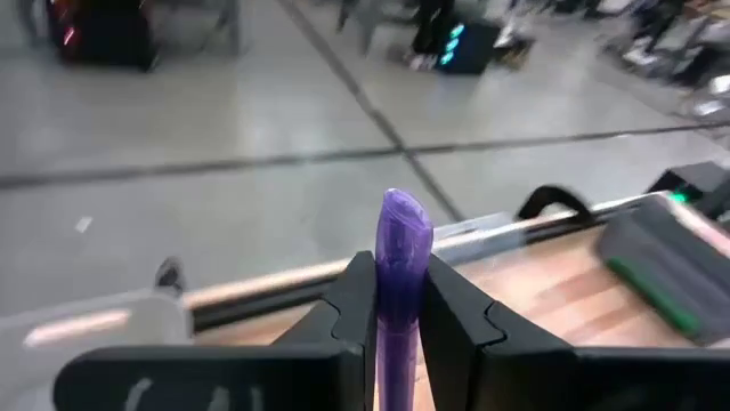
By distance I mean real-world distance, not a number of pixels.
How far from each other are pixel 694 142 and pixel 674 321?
4.26 m

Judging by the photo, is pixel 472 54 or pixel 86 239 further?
pixel 472 54

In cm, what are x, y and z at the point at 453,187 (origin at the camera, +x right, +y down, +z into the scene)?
(49.8, -12.4, 214.7)

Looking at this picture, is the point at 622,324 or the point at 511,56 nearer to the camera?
the point at 622,324

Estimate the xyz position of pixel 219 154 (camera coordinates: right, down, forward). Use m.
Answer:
(-0.767, -0.282, 1.911)

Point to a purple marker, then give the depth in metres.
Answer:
(402,284), 0.092 metres

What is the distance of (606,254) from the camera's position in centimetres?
54.6

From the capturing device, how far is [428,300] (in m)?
0.09

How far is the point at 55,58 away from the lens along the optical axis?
221.5 centimetres

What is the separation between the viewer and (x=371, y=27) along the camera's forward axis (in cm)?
334.7

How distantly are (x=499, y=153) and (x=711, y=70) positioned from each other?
11.448 ft

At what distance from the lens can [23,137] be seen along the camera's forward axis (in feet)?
5.53

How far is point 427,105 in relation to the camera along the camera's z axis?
2900 millimetres

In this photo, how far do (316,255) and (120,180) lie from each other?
939 millimetres

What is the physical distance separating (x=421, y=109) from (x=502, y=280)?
250.9 cm

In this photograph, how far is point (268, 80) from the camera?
2.62 m

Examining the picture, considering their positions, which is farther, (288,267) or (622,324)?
(288,267)

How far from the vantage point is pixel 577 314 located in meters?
0.46
